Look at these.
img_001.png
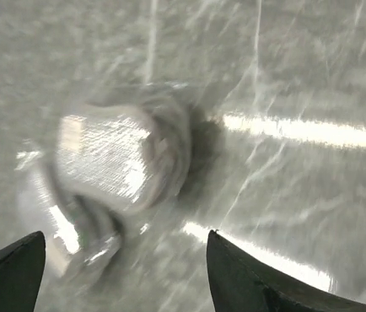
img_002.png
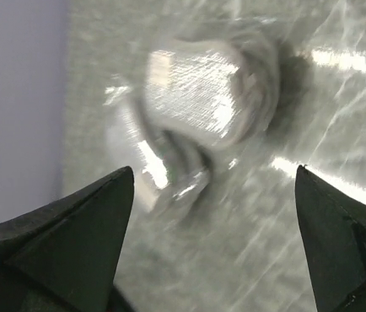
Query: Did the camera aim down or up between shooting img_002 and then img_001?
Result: up
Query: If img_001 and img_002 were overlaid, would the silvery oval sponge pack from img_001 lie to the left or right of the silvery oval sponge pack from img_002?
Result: left
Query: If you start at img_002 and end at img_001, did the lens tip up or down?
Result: up
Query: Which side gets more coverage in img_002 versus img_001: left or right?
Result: left
